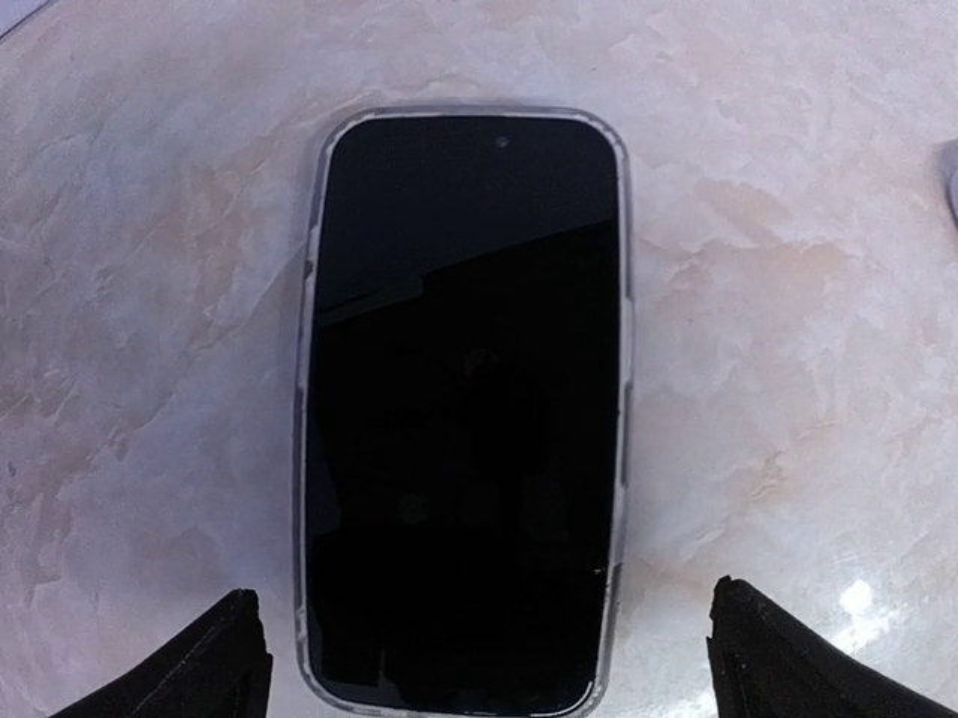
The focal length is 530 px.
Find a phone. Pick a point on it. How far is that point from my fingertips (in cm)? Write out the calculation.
Where the fingertips would meet: at (487, 621), depth ≈ 9.4 cm
Phone: at (467, 344), depth ≈ 11.5 cm
Ahead = object depth - fingertip depth = 11.5 - 9.4 = 2.1 cm
Right of the fingertips ≈ -0.4 cm
Down from the fingertips ≈ -5.4 cm
Distance = √(ahead² + right² + down²) = √(2.1² + (-0.4)² + (-5.4)²) = 5.8 cm
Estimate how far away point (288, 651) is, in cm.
12.0
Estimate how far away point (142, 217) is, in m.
0.14
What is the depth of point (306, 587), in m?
0.11
